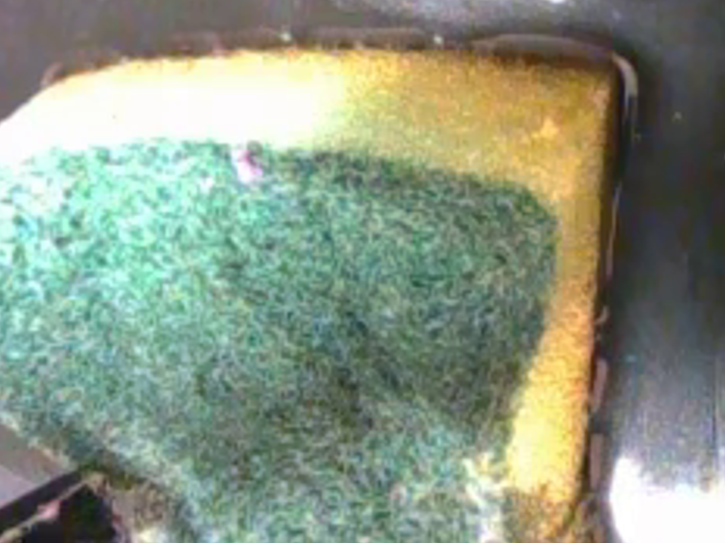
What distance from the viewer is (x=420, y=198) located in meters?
0.092

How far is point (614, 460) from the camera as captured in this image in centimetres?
11.3

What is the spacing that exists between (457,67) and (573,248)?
0.021 metres

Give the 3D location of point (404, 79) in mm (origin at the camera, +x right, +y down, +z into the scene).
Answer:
(4, -18, 97)

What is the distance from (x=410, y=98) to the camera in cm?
9.6

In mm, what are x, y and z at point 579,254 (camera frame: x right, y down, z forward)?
(20, -1, 93)

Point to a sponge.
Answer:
(304, 379)

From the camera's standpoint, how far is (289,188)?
94mm

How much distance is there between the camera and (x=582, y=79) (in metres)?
0.095

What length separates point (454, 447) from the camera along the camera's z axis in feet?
0.338

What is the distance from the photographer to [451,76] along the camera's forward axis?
9.7 cm

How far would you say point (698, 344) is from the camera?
0.105 meters

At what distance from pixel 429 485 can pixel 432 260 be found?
25 mm

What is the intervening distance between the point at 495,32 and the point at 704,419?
4.8 centimetres

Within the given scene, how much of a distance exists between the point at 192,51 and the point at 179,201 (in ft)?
0.070
